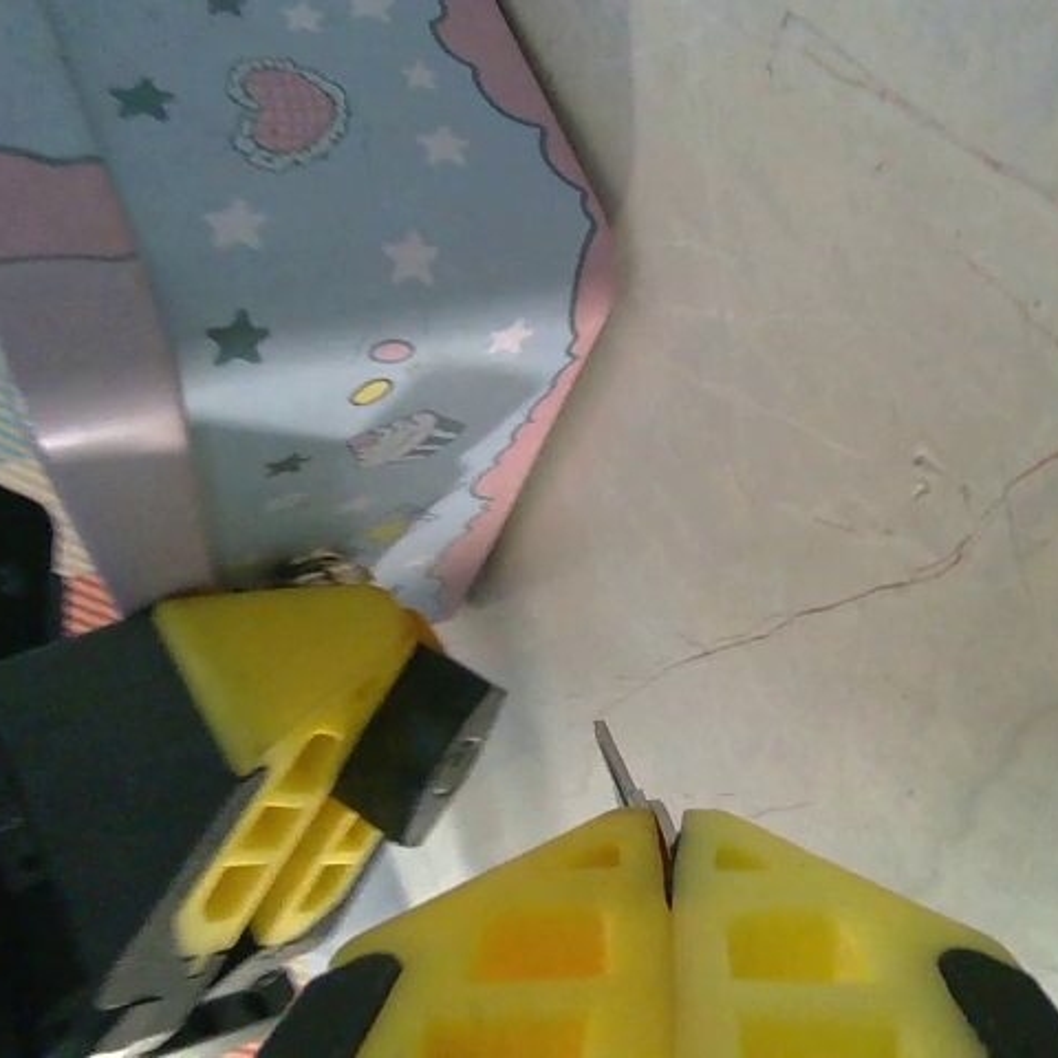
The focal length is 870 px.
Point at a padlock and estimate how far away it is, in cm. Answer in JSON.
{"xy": [417, 739], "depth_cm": 14.9}
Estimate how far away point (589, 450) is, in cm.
15.7
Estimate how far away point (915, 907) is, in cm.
7.0
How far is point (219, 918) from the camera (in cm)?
13.8
